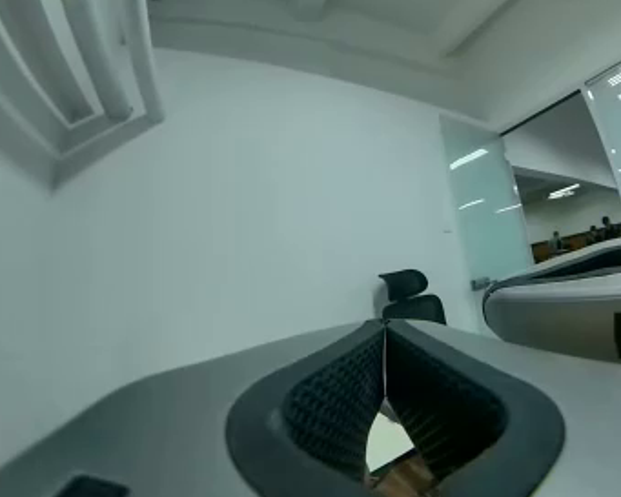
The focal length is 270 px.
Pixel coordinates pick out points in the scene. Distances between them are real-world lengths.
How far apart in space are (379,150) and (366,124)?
202 mm

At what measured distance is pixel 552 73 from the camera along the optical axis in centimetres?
139.2

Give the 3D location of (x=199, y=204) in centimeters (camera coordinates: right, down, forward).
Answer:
(-56.4, -20.5, 139.2)

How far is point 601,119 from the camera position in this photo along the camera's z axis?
1.171m

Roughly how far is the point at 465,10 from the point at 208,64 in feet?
6.921

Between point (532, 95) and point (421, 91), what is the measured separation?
41.33 inches

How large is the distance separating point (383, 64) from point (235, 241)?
5.775 ft

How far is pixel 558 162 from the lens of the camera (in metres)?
2.099

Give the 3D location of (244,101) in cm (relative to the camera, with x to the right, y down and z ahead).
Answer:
(-42.3, -84.7, 150.8)

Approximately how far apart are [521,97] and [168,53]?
9.247 ft

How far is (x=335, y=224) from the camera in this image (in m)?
1.559

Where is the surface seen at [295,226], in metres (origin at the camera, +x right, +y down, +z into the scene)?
(-0.080, -0.115, 1.502)

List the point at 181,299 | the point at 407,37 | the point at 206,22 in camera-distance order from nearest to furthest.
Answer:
1. the point at 181,299
2. the point at 206,22
3. the point at 407,37

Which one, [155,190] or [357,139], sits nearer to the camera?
[155,190]

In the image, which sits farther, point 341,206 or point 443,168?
point 443,168

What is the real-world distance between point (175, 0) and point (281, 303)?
215.2cm

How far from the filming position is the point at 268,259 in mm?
1447

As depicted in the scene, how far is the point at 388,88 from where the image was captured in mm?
1819

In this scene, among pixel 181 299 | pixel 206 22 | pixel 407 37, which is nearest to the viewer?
pixel 181 299

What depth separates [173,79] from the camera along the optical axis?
4.633 feet

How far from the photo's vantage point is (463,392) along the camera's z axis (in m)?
0.064

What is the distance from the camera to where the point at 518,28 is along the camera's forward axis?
146.6 cm

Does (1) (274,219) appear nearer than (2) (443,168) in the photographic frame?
Yes
